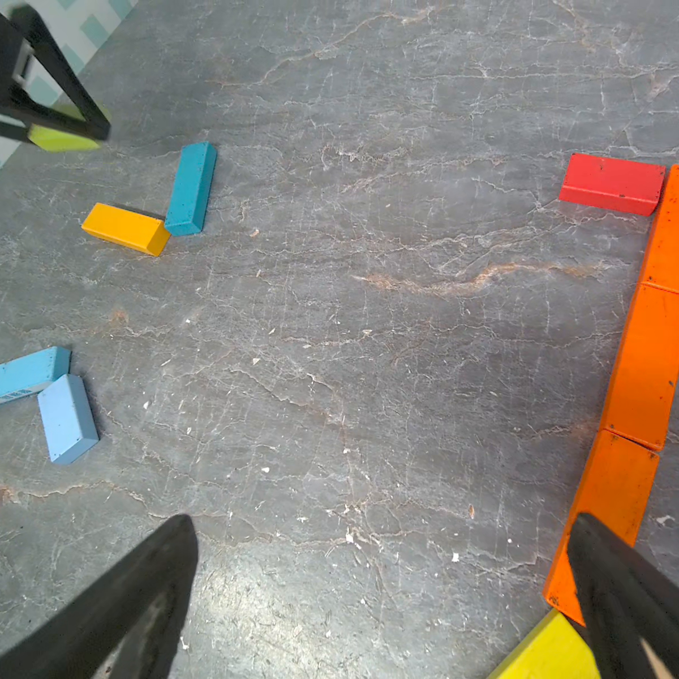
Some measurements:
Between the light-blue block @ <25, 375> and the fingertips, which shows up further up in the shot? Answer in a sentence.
The light-blue block @ <25, 375> is further up in the shot.

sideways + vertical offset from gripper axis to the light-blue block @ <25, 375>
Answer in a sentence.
You'd move 30.5 cm to the left and 8.8 cm down.

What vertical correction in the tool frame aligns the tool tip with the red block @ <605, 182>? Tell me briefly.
5.5 cm up in the wrist view.

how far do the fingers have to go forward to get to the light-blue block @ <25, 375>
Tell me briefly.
20.5 cm or so.

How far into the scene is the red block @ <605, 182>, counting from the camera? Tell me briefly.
Around 26.3 cm.

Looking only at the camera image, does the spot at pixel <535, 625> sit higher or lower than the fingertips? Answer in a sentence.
In the camera image, the spot at pixel <535, 625> appears lower than the fingertips.

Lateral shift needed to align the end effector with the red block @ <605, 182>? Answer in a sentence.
I'd say 15.2 cm to the right.

